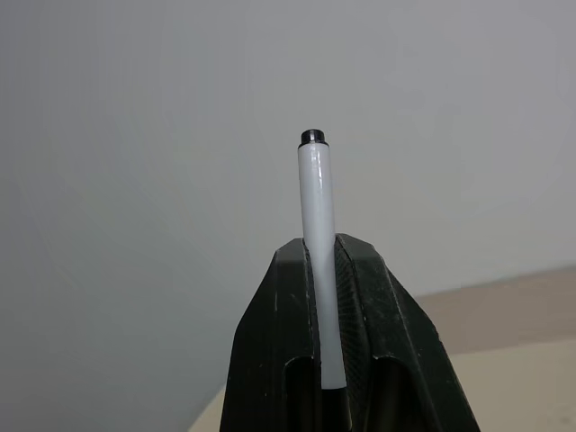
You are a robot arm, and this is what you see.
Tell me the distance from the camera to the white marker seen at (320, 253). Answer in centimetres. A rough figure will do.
9cm
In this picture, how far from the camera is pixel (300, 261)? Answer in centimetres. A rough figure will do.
8cm
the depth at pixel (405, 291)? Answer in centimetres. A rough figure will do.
7cm
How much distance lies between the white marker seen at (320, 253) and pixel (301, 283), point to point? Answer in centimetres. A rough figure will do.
2cm
